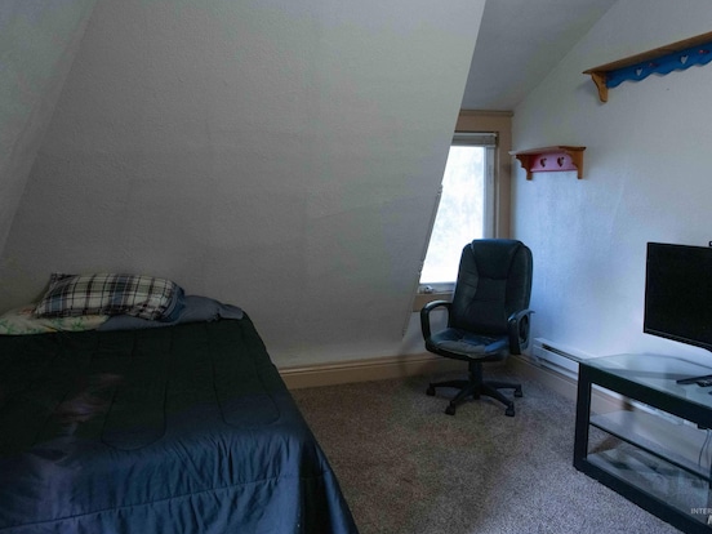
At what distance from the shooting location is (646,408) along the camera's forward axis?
294 centimetres

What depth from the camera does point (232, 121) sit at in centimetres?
269

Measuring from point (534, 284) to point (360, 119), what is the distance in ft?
6.47

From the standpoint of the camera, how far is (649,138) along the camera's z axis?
9.83ft

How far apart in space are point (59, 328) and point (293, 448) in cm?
176

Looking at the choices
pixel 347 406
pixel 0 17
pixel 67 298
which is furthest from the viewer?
pixel 347 406

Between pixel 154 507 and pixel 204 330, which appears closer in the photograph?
pixel 154 507

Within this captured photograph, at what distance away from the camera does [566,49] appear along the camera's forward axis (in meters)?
3.49

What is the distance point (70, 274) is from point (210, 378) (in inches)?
58.5

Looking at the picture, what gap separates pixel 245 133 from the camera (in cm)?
275

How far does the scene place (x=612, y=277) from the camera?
3299 mm

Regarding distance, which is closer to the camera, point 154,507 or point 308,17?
point 154,507

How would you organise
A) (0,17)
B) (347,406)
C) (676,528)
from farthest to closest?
(347,406) > (676,528) > (0,17)

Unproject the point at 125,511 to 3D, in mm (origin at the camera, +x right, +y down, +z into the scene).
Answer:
(-655, 695, 1520)

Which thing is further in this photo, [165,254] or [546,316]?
[546,316]

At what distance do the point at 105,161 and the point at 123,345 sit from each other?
0.93m

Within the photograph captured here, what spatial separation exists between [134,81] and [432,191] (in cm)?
178

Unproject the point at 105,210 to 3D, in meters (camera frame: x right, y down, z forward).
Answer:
(-1.37, -0.31, 2.90)

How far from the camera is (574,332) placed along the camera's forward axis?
3.63 meters

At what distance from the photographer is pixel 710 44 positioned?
2618mm

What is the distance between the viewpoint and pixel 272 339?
382 centimetres

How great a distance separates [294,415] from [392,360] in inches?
94.0

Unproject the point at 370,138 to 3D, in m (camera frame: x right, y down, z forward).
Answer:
(0.08, -0.70, 2.95)
